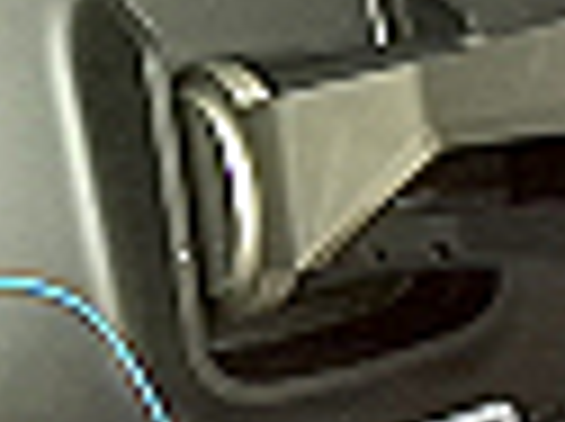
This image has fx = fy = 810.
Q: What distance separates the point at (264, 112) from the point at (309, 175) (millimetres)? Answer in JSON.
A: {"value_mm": 35}
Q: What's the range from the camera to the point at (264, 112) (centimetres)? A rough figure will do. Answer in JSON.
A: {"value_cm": 33}
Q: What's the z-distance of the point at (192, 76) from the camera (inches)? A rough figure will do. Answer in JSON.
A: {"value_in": 15}
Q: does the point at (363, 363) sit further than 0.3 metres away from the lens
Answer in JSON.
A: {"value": true}
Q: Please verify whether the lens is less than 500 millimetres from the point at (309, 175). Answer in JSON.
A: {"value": true}
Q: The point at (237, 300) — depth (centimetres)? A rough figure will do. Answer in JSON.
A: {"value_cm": 37}
